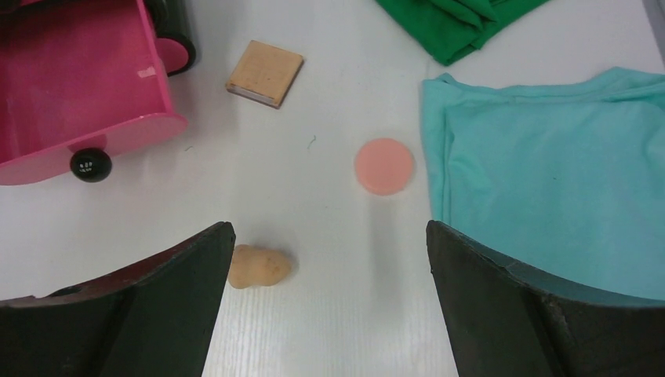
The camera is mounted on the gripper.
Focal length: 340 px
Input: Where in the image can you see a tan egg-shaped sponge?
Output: 259,267
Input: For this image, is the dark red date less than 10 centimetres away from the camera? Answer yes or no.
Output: no dark red date in view
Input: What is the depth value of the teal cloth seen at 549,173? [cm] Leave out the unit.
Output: 30.5
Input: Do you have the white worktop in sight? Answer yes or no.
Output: yes
